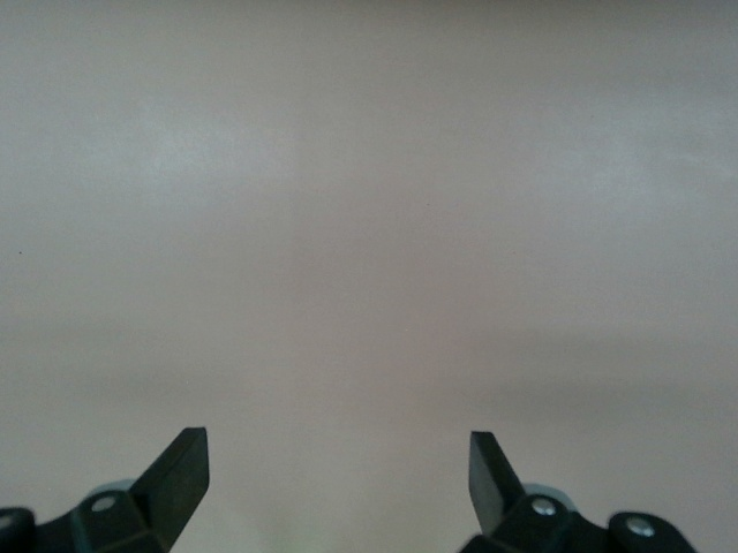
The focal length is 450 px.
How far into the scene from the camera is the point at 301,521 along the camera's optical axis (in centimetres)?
64.7

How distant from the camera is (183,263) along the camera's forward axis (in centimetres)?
60.5

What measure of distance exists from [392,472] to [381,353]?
0.177 m

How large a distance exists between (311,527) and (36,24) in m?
0.774

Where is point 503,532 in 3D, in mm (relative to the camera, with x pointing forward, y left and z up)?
(99, -29, -57)

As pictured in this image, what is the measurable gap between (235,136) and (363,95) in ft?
0.574

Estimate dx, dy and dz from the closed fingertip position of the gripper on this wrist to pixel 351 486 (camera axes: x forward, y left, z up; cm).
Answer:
(47.4, 1.9, -24.0)

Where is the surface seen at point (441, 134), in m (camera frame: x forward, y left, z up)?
(0.574, -0.089, 0.186)

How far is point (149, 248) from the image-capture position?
60.3 centimetres

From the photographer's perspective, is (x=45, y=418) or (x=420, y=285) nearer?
(x=420, y=285)

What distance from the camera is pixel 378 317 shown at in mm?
607

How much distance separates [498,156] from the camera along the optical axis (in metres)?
0.575

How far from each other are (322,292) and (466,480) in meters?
0.337

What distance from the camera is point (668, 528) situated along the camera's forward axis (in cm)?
9.6

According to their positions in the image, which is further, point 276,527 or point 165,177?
point 276,527

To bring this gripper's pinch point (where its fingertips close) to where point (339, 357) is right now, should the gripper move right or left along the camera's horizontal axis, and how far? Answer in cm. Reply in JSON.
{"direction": "left", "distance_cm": 3.4}

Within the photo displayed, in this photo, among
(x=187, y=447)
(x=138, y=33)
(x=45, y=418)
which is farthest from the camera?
(x=45, y=418)

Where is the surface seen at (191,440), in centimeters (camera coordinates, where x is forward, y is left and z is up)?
(14.1, 5.7, -5.2)

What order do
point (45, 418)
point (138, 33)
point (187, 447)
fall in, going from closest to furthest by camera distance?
point (187, 447) → point (138, 33) → point (45, 418)

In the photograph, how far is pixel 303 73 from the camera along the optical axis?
22.37 inches

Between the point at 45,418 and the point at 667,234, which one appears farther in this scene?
the point at 45,418

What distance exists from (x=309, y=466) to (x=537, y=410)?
0.331m

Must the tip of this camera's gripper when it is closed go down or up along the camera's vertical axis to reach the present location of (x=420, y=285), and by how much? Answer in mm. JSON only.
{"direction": "up", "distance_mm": 51}

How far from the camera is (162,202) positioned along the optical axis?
0.595m

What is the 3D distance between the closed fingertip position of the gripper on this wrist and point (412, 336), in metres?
0.450

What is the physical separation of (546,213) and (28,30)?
0.709 metres

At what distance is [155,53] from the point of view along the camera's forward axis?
0.570 metres
